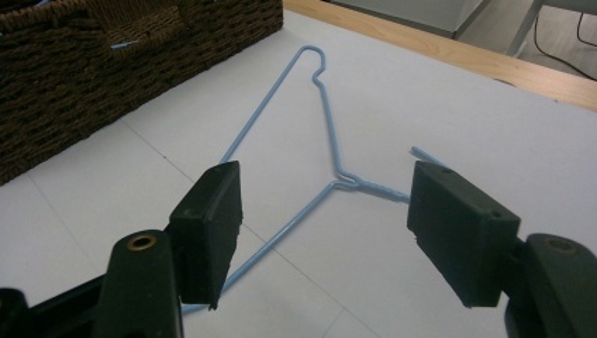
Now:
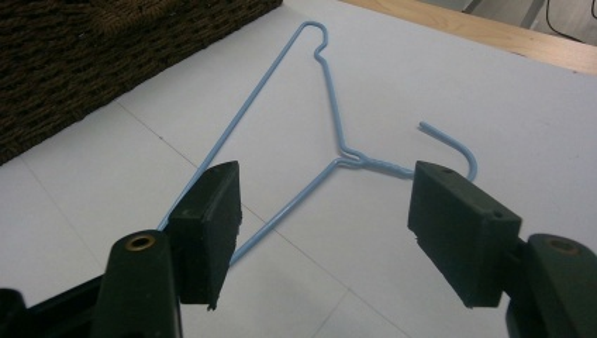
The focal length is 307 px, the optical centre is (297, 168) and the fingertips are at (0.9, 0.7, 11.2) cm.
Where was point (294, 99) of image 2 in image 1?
[293, 121]
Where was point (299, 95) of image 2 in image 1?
[297, 117]
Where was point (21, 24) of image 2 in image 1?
[37, 50]
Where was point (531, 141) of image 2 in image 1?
[516, 167]
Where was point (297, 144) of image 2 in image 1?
[296, 166]
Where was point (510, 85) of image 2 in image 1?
[497, 112]
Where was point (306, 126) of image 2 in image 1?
[304, 148]
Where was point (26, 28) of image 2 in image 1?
[41, 54]
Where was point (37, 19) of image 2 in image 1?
[52, 44]
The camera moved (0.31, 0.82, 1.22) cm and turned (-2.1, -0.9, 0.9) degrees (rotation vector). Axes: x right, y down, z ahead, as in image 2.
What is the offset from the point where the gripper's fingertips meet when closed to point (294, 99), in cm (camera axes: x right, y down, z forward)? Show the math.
Match in image 1: (293, 121)
Lens distortion: small, but the point shifts too little to triangulate reliably
Estimated depth ~ 28.8 cm
Right of the camera = (x - centre x) * depth / focal length = (294 - 297) * 28.8 / 307 = -0.3 cm
Down from the camera = (y - centre y) * depth / focal length = (99 - 168) * 28.8 / 307 = -6.5 cm
From the fingertips = (right, down, depth) - fingertips = (-0.3, -6.5, 28.8) - (0.9, 0.7, 11.2) = (-1.2, -7.2, 17.6) cm
Between the fingers? no
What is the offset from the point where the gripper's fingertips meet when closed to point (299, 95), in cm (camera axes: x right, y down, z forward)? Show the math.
Match in image 1: (297, 117)
Lens distortion: small, but the point shifts too little to triangulate reliably
Estimated depth ~ 29.2 cm
Right of the camera = (x - centre x) * depth / focal length = (299 - 297) * 29.2 / 307 = 0.2 cm
Down from the camera = (y - centre y) * depth / focal length = (95 - 168) * 29.2 / 307 = -6.9 cm
From the fingertips = (right, down, depth) - fingertips = (0.2, -6.9, 29.2) - (0.9, 0.7, 11.2) = (-0.7, -7.6, 18.0) cm
Between the fingers? no
